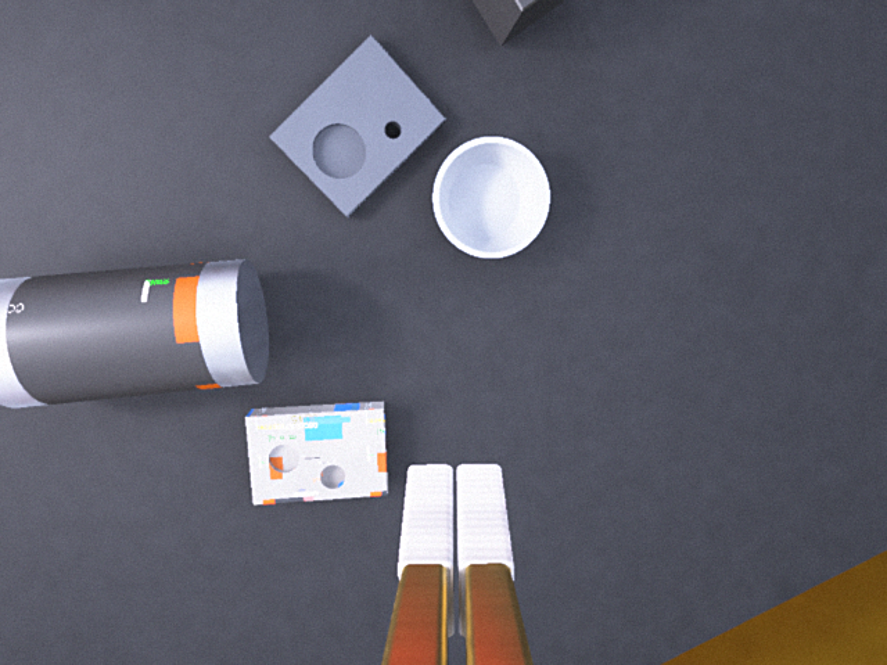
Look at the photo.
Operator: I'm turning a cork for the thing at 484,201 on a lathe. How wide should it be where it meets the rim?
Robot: Approx. 5 cm
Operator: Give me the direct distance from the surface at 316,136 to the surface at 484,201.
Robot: Approx. 8 cm
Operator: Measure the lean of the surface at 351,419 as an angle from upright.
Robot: Approx. 88 deg
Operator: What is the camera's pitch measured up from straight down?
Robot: Approx. 11 deg
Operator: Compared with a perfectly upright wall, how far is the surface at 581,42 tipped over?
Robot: Approx. 90 deg
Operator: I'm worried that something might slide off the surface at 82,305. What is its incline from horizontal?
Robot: Approx. 34 deg
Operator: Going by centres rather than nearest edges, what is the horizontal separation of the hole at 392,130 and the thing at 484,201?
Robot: Approx. 5 cm
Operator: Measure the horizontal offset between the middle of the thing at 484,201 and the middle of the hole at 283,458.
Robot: Approx. 16 cm
